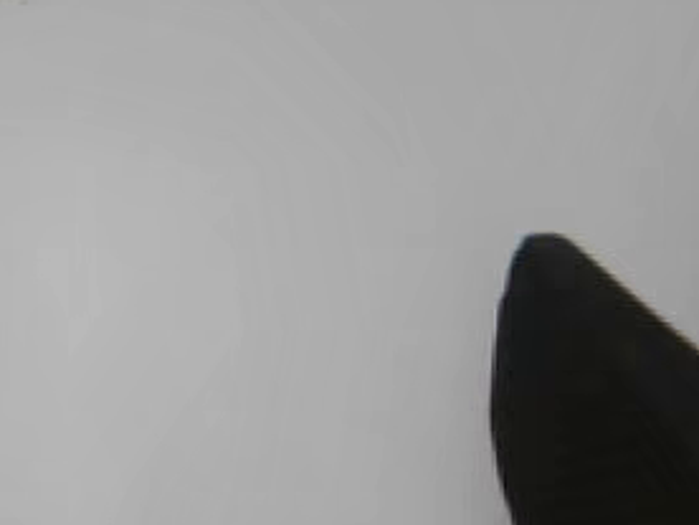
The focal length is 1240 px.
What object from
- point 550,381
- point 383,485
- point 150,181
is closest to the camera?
point 550,381

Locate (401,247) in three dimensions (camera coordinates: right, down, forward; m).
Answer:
(0.014, -0.004, 0.338)

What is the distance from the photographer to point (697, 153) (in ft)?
1.12

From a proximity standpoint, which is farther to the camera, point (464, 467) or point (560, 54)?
point (560, 54)

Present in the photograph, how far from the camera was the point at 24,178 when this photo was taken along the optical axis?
1.150 feet

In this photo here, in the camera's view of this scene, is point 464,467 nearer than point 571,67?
Yes

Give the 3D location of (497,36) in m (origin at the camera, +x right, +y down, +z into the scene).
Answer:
(0.042, -0.064, 0.355)

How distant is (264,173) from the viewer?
0.35m

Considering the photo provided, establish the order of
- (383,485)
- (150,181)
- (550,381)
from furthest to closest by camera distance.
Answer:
(150,181), (383,485), (550,381)

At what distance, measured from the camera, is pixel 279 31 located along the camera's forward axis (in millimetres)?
359

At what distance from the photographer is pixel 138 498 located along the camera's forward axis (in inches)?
12.76

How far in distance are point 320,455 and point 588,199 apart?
0.320 ft

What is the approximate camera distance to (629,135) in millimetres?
344

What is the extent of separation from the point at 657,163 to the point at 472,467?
0.09m

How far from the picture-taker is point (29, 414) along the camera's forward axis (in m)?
0.33

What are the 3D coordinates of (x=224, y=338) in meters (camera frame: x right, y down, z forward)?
(-0.033, 0.020, 0.334)

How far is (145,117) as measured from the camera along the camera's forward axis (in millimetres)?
354

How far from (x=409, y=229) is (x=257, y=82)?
0.203ft

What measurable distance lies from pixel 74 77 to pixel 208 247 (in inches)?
2.67

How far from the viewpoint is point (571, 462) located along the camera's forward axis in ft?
0.34

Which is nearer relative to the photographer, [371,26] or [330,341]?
[330,341]

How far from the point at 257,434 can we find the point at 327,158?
7.7 cm

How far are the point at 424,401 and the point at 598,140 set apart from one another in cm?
8.5
